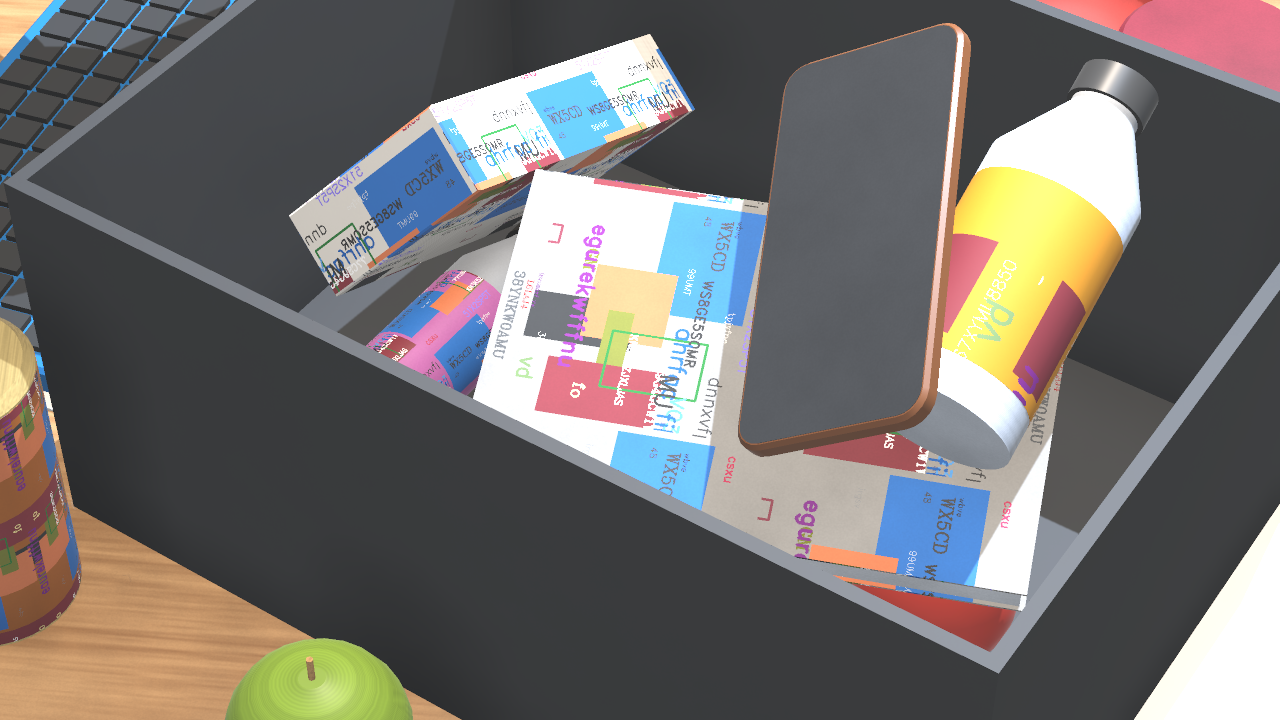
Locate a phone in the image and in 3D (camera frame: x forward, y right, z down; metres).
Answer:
(857, 245), at (0.935, 0.076, -0.040)

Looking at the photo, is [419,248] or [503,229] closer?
[419,248]

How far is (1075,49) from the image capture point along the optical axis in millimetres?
1027

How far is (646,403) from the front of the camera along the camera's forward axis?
972mm

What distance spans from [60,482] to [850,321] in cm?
30.6

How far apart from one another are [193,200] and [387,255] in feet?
0.269

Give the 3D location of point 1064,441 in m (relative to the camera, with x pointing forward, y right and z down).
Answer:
(1.095, 0.173, 0.033)

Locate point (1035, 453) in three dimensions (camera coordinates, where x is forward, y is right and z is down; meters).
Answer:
(0.952, 0.140, 0.033)

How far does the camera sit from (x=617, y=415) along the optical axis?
970 millimetres

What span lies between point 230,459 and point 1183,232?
1.244 ft

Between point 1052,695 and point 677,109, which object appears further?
point 677,109

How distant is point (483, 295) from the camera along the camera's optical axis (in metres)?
1.096

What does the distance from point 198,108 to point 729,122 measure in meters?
0.248

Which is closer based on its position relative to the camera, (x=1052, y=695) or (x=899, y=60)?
(x=1052, y=695)

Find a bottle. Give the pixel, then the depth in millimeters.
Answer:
(1034, 261), 917 millimeters

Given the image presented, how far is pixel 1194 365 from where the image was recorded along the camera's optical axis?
1.090 meters

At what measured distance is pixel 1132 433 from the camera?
3.602ft

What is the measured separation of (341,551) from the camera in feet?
3.192

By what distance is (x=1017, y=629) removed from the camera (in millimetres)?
807
